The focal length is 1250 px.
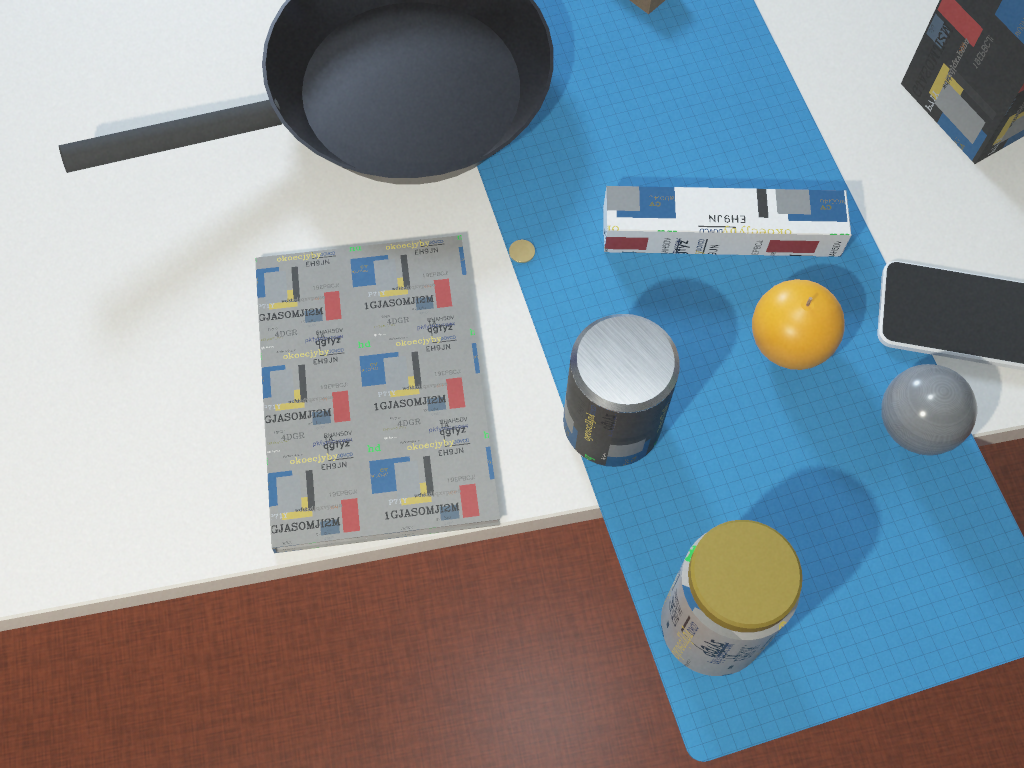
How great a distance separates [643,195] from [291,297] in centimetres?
28.8

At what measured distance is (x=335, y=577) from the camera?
1.516 metres

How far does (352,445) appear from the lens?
91.7 centimetres

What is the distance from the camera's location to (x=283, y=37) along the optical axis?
1.047m

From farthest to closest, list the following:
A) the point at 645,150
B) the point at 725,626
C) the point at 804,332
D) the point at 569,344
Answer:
1. the point at 645,150
2. the point at 569,344
3. the point at 804,332
4. the point at 725,626

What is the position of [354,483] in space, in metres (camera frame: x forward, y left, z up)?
(0.905, 0.114, -0.072)

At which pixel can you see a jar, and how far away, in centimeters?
(731, 597), 74.9 centimeters

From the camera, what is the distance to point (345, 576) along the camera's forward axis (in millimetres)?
1517

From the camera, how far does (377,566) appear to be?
4.996ft

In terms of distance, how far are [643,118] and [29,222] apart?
0.513m

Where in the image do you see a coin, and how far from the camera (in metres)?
(522, 251), 0.999 metres

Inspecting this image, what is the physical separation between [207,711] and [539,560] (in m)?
0.428

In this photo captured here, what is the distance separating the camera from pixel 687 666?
2.811 feet

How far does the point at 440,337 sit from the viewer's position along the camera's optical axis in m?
0.955

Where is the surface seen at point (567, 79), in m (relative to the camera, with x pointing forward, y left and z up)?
(1.074, -0.048, 0.262)

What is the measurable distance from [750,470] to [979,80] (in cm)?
36.6

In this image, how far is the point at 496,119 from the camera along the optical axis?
1050 millimetres

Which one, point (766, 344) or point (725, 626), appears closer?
point (725, 626)
